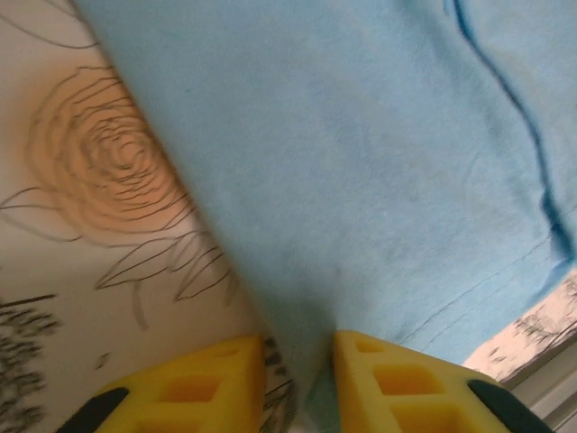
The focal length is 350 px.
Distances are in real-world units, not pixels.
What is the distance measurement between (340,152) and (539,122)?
0.085m

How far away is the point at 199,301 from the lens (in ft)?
0.284

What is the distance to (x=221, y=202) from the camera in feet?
0.286

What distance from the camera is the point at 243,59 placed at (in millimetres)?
88

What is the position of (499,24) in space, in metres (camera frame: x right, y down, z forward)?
(0.073, -0.068, 0.122)

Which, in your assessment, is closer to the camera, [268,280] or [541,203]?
[268,280]

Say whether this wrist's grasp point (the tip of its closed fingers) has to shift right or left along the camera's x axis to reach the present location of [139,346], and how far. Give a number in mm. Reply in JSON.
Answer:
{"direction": "left", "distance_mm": 37}

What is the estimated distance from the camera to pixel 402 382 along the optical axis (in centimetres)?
7.1

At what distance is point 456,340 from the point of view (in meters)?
0.118

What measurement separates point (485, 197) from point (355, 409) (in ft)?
0.294

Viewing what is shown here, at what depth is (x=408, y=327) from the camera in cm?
10.9

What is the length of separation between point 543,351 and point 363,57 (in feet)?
0.437

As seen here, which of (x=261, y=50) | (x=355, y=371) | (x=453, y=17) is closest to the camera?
(x=355, y=371)

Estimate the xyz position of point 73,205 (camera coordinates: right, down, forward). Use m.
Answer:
(-0.047, -0.003, 0.075)

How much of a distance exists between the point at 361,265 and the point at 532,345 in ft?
0.291

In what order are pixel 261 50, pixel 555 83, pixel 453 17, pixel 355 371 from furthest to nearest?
1. pixel 555 83
2. pixel 453 17
3. pixel 261 50
4. pixel 355 371

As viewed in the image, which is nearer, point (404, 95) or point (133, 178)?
point (133, 178)

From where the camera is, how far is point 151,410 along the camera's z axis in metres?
0.058

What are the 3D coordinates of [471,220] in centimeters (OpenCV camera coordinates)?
(6.1, 0.1, 11.8)

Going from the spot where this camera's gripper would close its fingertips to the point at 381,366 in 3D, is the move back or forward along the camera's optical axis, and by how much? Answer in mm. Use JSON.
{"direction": "back", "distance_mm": 23}

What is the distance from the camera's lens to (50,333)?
0.074 meters

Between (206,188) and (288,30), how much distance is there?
47 mm

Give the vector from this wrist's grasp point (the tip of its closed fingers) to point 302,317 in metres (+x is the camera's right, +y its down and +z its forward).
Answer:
(0.001, -0.007, 0.003)

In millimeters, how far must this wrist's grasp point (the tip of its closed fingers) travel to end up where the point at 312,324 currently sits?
7

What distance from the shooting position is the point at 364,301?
10.3 cm

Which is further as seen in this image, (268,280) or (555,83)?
(555,83)

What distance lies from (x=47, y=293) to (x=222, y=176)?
0.150 feet
